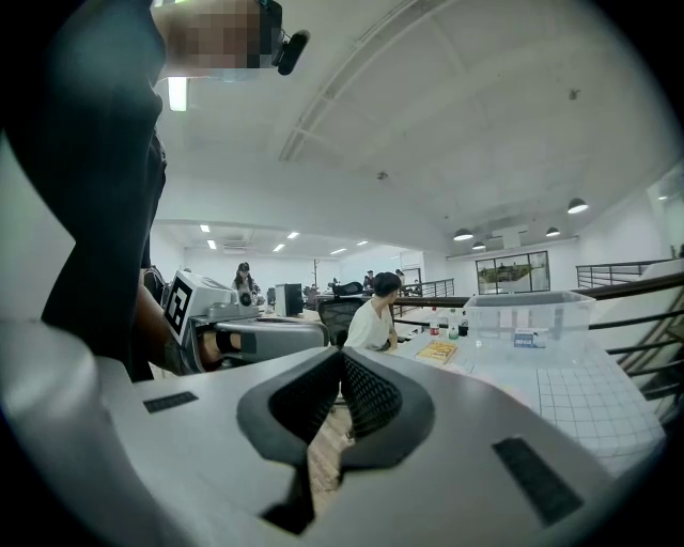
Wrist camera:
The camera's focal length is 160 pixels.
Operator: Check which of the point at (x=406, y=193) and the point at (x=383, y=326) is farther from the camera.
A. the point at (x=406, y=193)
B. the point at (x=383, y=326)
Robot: A. the point at (x=406, y=193)
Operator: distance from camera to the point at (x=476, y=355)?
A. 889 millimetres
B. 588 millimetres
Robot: B. 588 millimetres
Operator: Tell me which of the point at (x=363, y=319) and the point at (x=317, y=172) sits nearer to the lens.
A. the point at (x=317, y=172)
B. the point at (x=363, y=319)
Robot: B. the point at (x=363, y=319)
